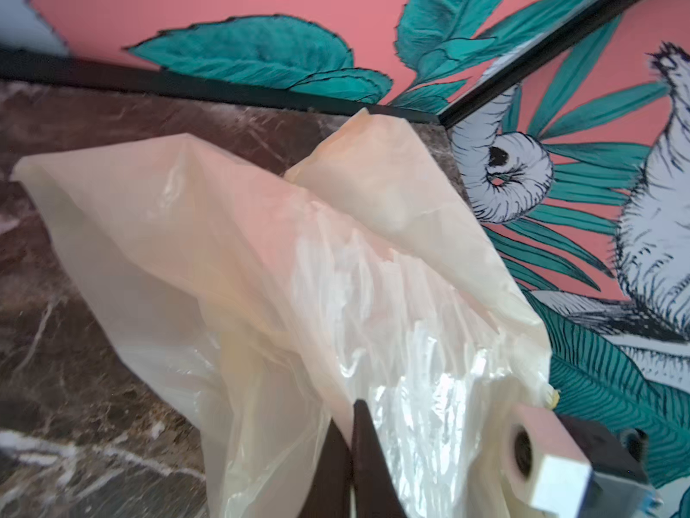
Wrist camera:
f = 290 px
distance from camera to the surface at (x=388, y=437), in cm? Return JSON.
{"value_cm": 12.9}
What distance is the surface at (x=258, y=105) from the camera at, in cm? Return JSON.
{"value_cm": 30.3}
Guess how far the surface at (x=69, y=66) is from the lens. Give it in cm. Return JSON.
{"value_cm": 21.0}
Tell me the distance from the viewpoint to the surface at (x=368, y=473). Give it in cm. Return JSON.
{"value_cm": 6.6}
How far away does the surface at (x=675, y=327) sit from the point where this was shot, in cm? Return JSON.
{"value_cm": 43.9}
depth from camera for the surface at (x=566, y=273)
Give it in cm. Return JSON.
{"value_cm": 52.4}
Compute the norm of the vector from the surface at (x=186, y=66) to the surface at (x=368, y=473). Give it in cm. Return JSON.
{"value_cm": 32.8}
